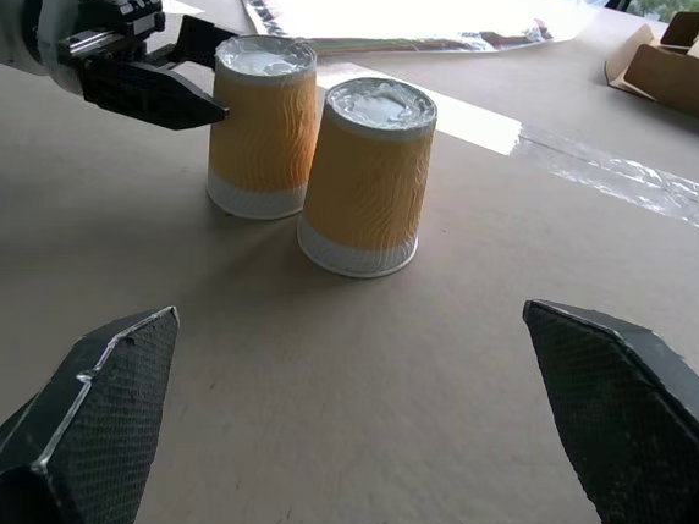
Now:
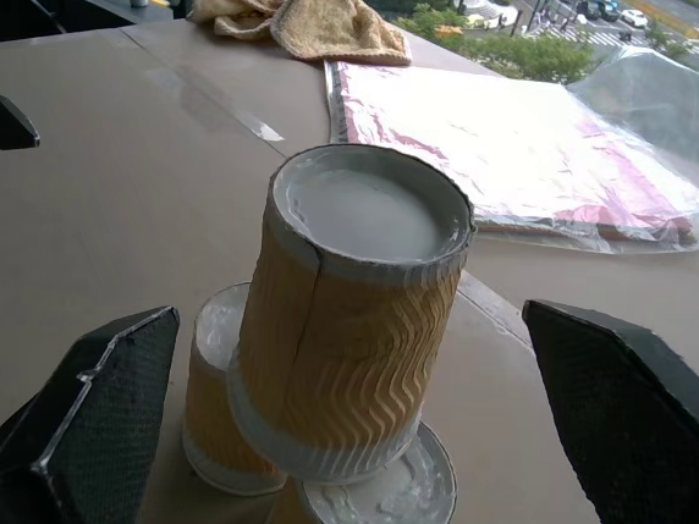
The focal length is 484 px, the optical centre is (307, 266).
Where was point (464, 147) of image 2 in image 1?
out of view
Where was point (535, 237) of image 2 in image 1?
[437, 46]
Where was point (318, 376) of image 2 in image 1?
moved
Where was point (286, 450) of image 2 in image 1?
moved
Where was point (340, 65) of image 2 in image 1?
out of view
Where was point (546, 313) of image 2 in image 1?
on the gripper
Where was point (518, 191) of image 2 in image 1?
[414, 17]
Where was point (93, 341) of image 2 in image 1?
on the gripper
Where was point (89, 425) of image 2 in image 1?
on the gripper
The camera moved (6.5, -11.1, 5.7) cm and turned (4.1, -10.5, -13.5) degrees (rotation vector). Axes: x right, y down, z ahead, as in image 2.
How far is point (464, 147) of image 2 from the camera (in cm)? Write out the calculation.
Same point in image 1: out of view, so can't triangulate
Depth by eye ≈ 45.4 cm
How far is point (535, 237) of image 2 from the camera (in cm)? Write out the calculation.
Same point in image 1: (437, 46)
Lens distortion: small
Without the rotation = (437, 46) rotated by (-4.1, 10.5, 13.5) degrees = (580, 119)
Parallax in y = 119 − 237 = -118 px
Pixels from centre = 119 − 266 = -147 px
Depth = (focal length × move down − pixels from centre × move ahead) / parallax = (484 × (-11.1) − (-147) × 5.7) / (-118) = (-5372.4 − (-837.9)) / (-118) = -4534.5 / (-118) = 38.4 cm
